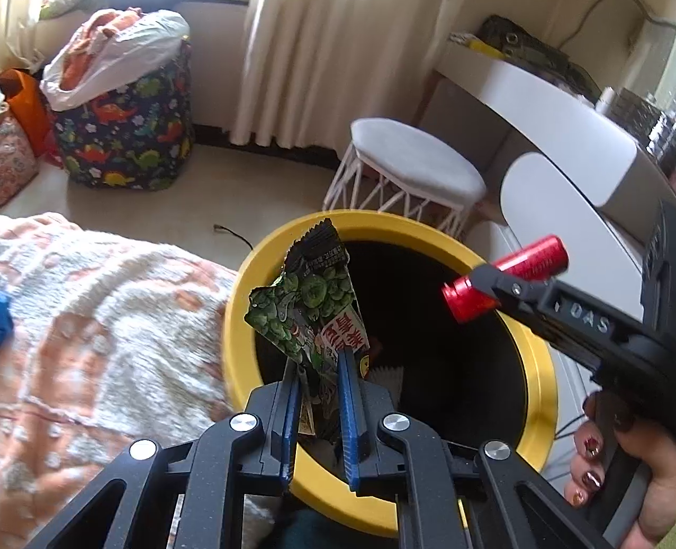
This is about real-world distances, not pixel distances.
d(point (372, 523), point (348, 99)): 125cm
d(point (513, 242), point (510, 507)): 67cm
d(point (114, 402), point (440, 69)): 130cm
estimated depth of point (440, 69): 99cm
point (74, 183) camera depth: 89cm
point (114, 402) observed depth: 15cm
